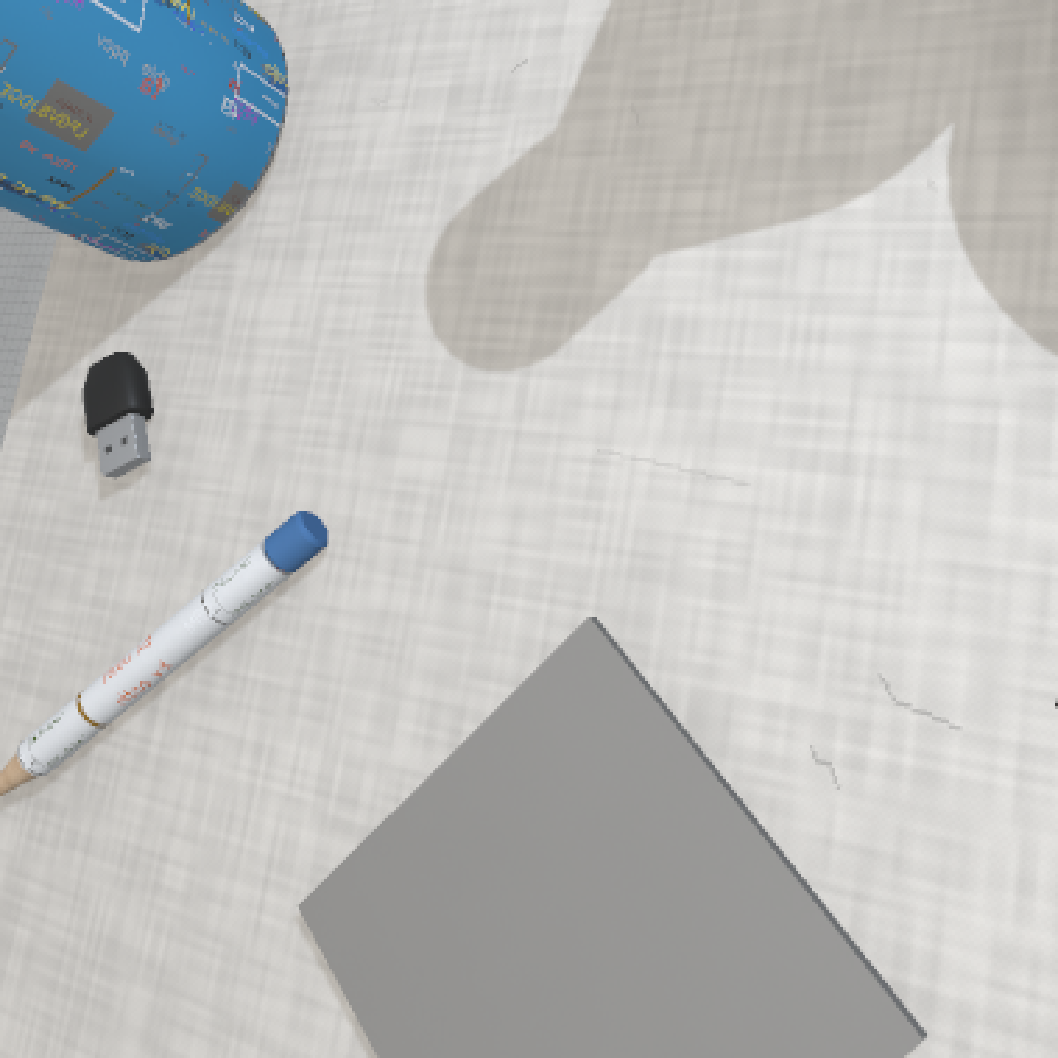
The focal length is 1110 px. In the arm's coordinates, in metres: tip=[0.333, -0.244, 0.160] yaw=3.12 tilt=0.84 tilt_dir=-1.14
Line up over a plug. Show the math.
Plug: pixel (118, 411)
Going straight down, the gripper lands at: (810, 684)
Gap right in the image ≈ -0.162 m
Gap up in the image ≈ 0.061 m
Image right, in the arm's axes = (cos(yaw), sin(yaw)) = (cos(3.12), sin(3.12)) = (-1.000, 0.022)
Image up, in the arm's axes = (-sin(yaw), cos(yaw)) = (-0.022, -1.000)
Move = gap right × image right + gap up × image up = -0.162 × (-1.000, 0.022) + 0.061 × (-0.022, -1.000) = (0.161, -0.065) m
Target = tip + move = (0.333, -0.244) + (0.161, -0.065) = (0.494, -0.309) m
Length of the move = √(0.161² + (-0.065)²) = 0.174 m
Lined up already (within 0.02 m)? 0.174 ≥ 0.02, so no
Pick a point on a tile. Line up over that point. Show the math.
Tile: pixel (598, 944)
Going straight down, the gripper lands at: (810, 684)
Gap right in the image ≈ -0.038 m
Gap up in the image ≈ -0.044 m
Image right, in the arm's axes = (cos(yaw), sin(yaw)) = (cos(3.12), sin(3.12)) = (-1.000, 0.022)
Image up, in the arm's axes = (-sin(yaw), cos(yaw)) = (-0.022, -1.000)
Move = gap right × image right + gap up × image up = -0.038 × (-1.000, 0.022) + (-0.044) × (-0.022, -1.000) = (0.039, 0.043) m
Target = tip + move = (0.333, -0.244) + (0.039, 0.043) = (0.372, -0.201) m
Length of the move = √(0.039² + 0.043²) = 0.058 m
Lined up already (within 0.02 m)? 0.058 ≥ 0.02, so no
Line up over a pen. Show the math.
Pen: pixel (163, 651)
Going straight down, the gripper lands at: (810, 684)
Gap right in the image ≈ -0.140 m
Gap up in the image ≈ 0.005 m
Image right, in the arm's axes = (cos(yaw), sin(yaw)) = (cos(3.12), sin(3.12)) = (-1.000, 0.022)
Image up, in the arm's axes = (-sin(yaw), cos(yaw)) = (-0.022, -1.000)
Move = gap right × image right + gap up × image up = -0.140 × (-1.000, 0.022) + 0.005 × (-0.022, -1.000) = (0.140, -0.008) m
Target = tip + move = (0.333, -0.244) + (0.140, -0.008) = (0.473, -0.252) m
Length of the move = √(0.140² + (-0.008)²) = 0.140 m
Lined up already (within 0.02 m)? 0.140 ≥ 0.02, so no
